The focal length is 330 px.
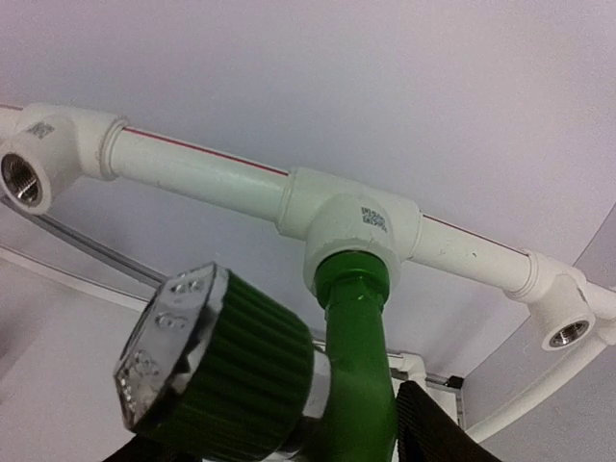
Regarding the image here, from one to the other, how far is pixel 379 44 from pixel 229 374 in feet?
1.250

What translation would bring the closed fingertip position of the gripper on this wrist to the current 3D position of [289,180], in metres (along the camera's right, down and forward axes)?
(-0.008, -0.075, 0.057)

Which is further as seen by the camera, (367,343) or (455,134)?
(455,134)

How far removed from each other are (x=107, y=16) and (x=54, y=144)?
40.9 cm

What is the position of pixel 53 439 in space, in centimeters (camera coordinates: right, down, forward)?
(-32.1, 26.9, 28.7)

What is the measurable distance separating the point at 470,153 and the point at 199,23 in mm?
382

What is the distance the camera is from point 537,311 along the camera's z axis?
0.155m

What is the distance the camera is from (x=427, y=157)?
38.7 centimetres

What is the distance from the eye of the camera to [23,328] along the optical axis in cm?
38.6

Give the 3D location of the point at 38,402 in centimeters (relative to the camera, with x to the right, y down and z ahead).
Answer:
(-36.1, 23.5, 31.5)

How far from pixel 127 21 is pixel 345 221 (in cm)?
46.3

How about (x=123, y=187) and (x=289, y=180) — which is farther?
(x=123, y=187)

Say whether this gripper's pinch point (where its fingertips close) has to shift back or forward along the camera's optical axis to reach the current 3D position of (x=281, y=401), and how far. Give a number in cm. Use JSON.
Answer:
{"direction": "back", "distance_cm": 3.5}

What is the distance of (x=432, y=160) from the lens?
1.272 feet

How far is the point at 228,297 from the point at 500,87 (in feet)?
1.325

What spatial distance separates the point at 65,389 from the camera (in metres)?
0.350

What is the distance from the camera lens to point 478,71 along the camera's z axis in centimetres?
31.7

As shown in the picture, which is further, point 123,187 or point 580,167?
point 123,187

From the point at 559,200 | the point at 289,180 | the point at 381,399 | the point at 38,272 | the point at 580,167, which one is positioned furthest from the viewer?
the point at 38,272

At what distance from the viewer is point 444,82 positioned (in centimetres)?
33.5

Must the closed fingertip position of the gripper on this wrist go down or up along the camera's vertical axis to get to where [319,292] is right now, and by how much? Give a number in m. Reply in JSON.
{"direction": "up", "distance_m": 0.027}

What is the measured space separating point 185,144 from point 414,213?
0.390 feet

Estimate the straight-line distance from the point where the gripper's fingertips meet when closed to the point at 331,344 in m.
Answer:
0.020

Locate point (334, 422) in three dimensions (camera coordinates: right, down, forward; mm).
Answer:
(8, 48, 74)

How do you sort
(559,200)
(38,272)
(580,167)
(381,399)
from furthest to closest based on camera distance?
(38,272), (559,200), (580,167), (381,399)

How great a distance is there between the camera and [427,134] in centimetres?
37.2

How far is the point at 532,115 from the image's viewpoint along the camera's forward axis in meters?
0.323
